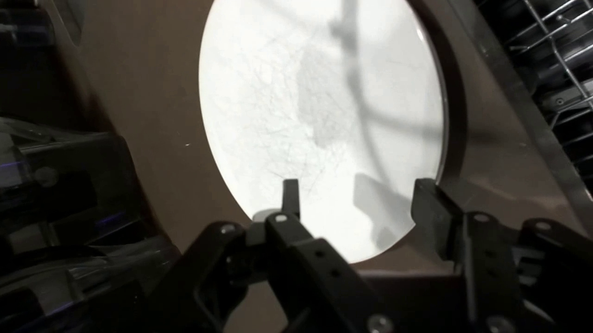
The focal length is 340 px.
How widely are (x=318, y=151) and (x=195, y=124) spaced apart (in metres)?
0.174

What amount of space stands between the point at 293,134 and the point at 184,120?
0.173m

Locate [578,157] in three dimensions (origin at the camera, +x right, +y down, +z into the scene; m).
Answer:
(0.333, -0.011, 0.404)

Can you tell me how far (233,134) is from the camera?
11.25 inches

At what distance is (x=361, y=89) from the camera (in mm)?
196

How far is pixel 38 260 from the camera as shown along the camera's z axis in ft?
1.184

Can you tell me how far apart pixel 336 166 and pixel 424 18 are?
0.327ft

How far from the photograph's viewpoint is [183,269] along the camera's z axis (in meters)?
0.096

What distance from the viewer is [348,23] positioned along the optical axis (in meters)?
0.189

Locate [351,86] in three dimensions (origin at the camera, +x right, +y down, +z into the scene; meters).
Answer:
(0.031, -0.048, 0.201)

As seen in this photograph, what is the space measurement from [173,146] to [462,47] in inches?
13.02

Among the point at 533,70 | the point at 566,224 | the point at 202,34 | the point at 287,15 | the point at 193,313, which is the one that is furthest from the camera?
the point at 533,70

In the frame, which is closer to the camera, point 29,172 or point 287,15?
point 287,15

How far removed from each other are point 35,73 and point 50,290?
437mm

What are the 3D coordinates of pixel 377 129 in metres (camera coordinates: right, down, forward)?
(0.045, -0.022, 0.196)

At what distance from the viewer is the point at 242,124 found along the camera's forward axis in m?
0.277

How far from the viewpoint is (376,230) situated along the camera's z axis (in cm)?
21.1

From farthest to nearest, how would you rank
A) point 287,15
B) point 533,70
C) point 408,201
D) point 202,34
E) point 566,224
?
point 533,70 → point 202,34 → point 287,15 → point 408,201 → point 566,224

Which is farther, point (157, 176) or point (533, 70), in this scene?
point (157, 176)

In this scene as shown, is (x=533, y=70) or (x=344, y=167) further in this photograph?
(x=533, y=70)

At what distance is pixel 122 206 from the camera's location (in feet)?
1.726

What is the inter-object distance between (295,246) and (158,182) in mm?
414

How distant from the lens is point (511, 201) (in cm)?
16.8
